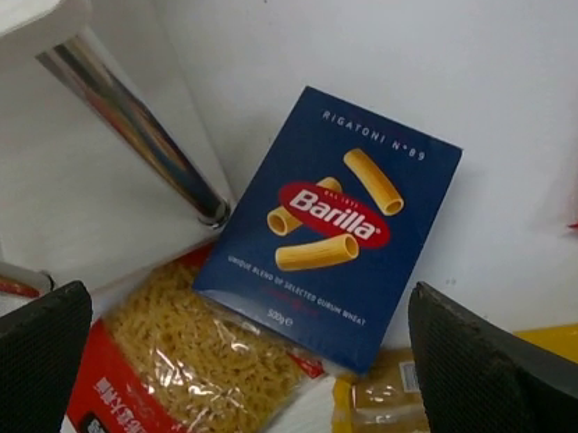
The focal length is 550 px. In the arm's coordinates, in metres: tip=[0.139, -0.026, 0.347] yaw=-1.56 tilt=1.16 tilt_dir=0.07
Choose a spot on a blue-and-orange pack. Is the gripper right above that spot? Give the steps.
Blue-and-orange pack: at (318, 248)
Where the gripper would land: (309, 343)
Offset right in the picture ≈ 0.007 m
Offset up in the picture ≈ 0.068 m
Picture right, in the arm's axes = (cos(yaw), sin(yaw)) = (cos(-1.56), sin(-1.56)) = (0.011, -1.000)
Picture up, in the arm's axes = (-sin(yaw), cos(yaw)) = (1.000, 0.011)
Move = offset right × picture right + offset up × picture up = 0.007 × (0.011, -1.000) + 0.068 × (1.000, 0.011) = (0.068, -0.006) m
Target = tip + move = (0.139, -0.026) + (0.068, -0.006) = (0.207, -0.032) m
Length of the move = √(0.068² + (-0.006)²) = 0.068 m
Lined up (within 0.02 m)? 0.068 ≥ 0.02, so no
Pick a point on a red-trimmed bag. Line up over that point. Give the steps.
Red-trimmed bag: at (176, 384)
Where the gripper would land: (309, 343)
Offset right in the picture ≈ -0.113 m
Offset up in the picture ≈ -0.030 m
Picture right, in the arm's axes = (cos(yaw), sin(yaw)) = (cos(-1.56), sin(-1.56)) = (0.011, -1.000)
Picture up, in the arm's axes = (-sin(yaw), cos(yaw)) = (1.000, 0.011)
Move = offset right × picture right + offset up × picture up = -0.113 × (0.011, -1.000) + (-0.030) × (1.000, 0.011) = (-0.031, 0.113) m
Target = tip + move = (0.139, -0.026) + (-0.031, 0.113) = (0.108, 0.087) m
Length of the move = √((-0.031)² + 0.113²) = 0.117 m
Already lined up (within 0.02 m)? 0.117 ≥ 0.02, so no
